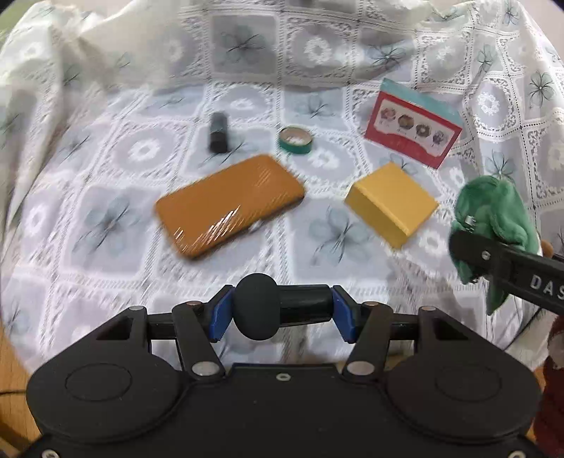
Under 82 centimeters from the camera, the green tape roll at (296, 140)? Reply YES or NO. YES
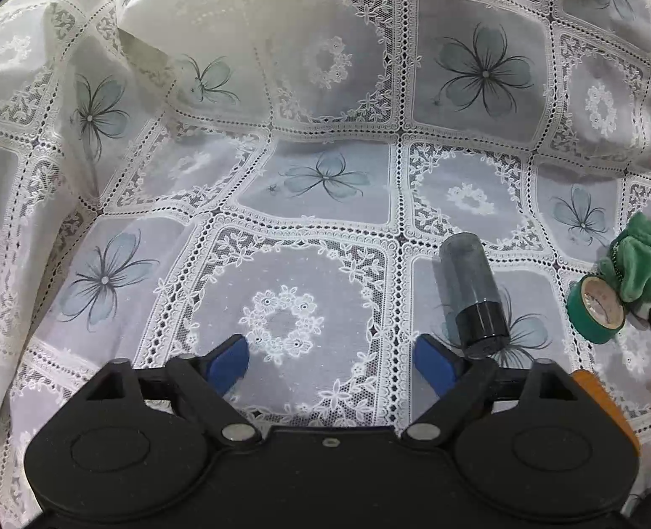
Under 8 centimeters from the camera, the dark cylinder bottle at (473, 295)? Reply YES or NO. NO
